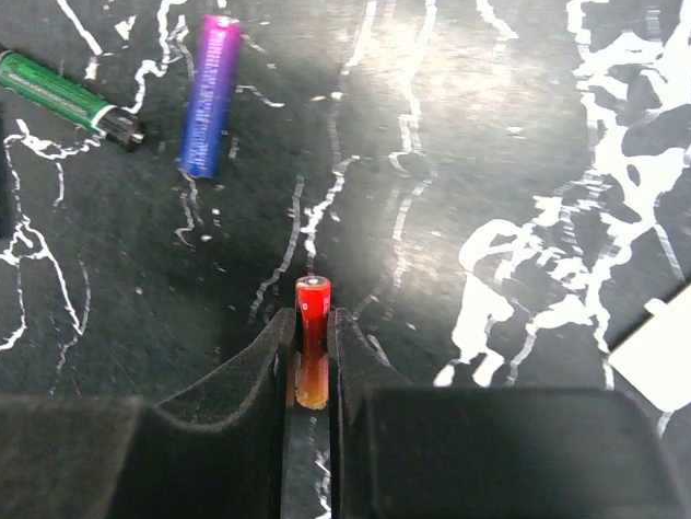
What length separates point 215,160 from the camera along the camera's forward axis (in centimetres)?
13.6

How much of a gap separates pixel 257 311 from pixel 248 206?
1.41 inches

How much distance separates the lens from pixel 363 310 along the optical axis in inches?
6.33

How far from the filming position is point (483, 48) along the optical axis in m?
0.137

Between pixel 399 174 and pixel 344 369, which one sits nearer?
pixel 344 369

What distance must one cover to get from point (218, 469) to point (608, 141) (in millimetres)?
148

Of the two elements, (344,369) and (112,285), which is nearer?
(344,369)

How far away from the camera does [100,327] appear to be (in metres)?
0.158

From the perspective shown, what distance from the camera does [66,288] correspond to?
0.501 ft

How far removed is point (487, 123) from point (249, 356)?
9.8 centimetres

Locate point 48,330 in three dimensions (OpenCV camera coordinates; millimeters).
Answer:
(-100, 24, 157)

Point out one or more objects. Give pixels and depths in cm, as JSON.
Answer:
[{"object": "red battery", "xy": [313, 298], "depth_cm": 14.0}]

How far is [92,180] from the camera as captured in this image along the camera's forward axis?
0.142 meters

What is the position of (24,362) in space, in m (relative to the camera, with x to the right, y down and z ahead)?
(-0.111, 0.036, 0.160)

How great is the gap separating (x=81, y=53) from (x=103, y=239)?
0.054 m

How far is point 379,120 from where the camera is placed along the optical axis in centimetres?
14.2

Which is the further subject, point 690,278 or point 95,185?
point 690,278

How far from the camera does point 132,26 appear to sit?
0.426ft
